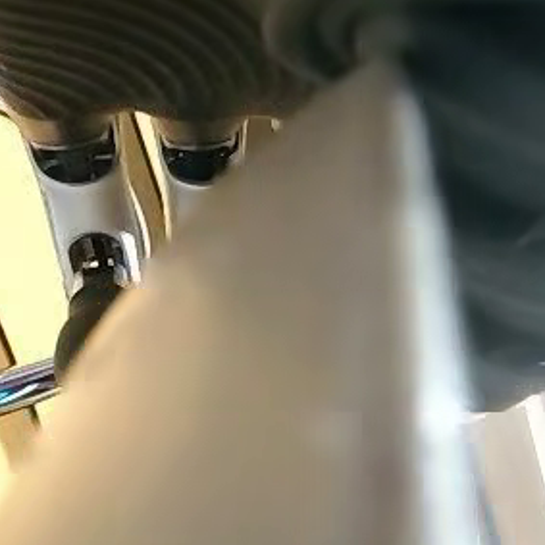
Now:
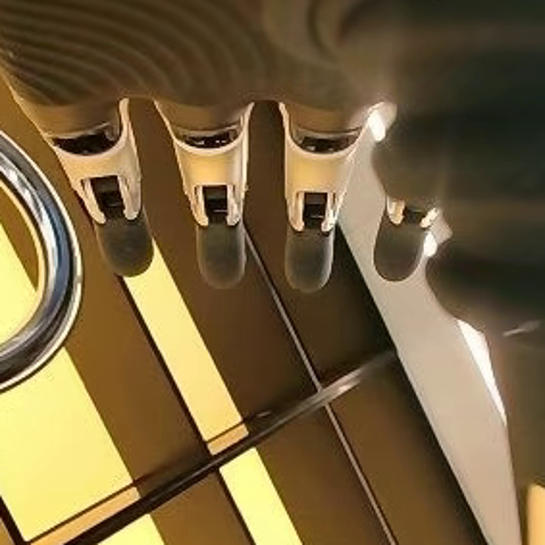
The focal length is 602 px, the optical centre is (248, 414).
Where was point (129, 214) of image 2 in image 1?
moved
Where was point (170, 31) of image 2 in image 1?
on the gripper
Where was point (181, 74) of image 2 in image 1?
on the gripper
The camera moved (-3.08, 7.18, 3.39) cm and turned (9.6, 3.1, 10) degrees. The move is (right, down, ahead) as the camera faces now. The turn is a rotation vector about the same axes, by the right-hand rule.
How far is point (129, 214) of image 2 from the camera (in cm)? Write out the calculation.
Same point in image 1: it moved, so can't triangulate
Depth by eye ≈ 15.6 cm
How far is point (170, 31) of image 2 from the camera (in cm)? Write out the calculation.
Same point in image 1: it moves with the camera, so can't triangulate
Depth by eye ≈ 6.3 cm
